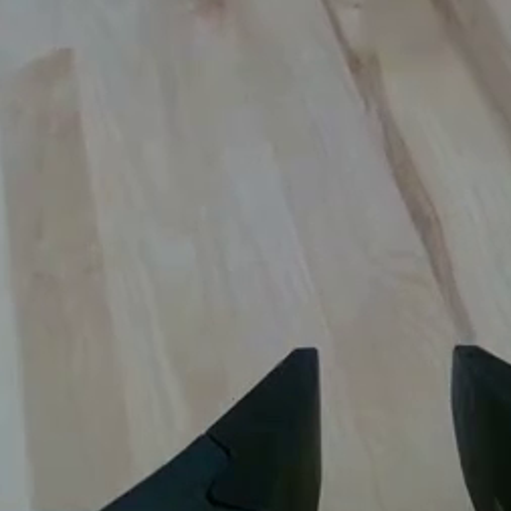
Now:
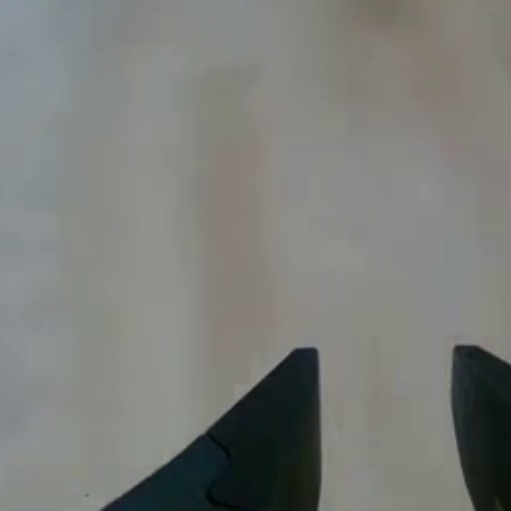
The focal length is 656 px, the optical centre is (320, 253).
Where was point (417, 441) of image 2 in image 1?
hidden
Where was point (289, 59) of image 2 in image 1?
[112, 49]
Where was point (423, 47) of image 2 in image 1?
[247, 36]
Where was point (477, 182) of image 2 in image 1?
[302, 171]
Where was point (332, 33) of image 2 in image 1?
[156, 22]
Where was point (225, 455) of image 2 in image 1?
on the gripper
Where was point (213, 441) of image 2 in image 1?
on the gripper
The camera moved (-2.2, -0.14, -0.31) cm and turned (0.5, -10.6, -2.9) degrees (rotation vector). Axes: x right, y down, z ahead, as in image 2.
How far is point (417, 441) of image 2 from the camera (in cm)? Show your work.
In image 1: hidden, so can't triangulate
Depth ≈ 25.1 cm
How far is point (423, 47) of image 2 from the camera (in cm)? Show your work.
In image 1: (247, 36)
Lens distortion: small
With the camera's turn undone = (247, 36) rotated by (-0.5, 10.6, 2.9) degrees = (380, 42)
Parallax in x = 380 − 423 = -43 px
Pixels from centre = 380 − 320 = 60 px
Depth = (focal length × move right − pixels from centre × move ahead) / parallax = (656 × (-2.2) − 60 × (-0.31)) / (-43) = (-1443.2 − (-18.6)) / (-43) = -1424.6 / (-43) = 33.1 cm
